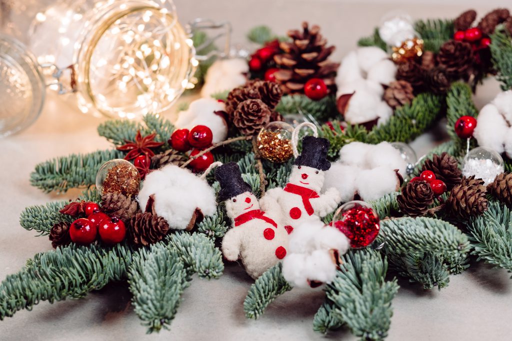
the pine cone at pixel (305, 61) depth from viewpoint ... 0.90 meters
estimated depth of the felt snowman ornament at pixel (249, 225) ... 0.63 meters
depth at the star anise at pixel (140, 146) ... 0.75 meters
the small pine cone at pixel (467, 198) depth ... 0.64 meters
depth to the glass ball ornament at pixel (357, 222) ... 0.59 meters
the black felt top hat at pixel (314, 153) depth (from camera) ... 0.67 meters
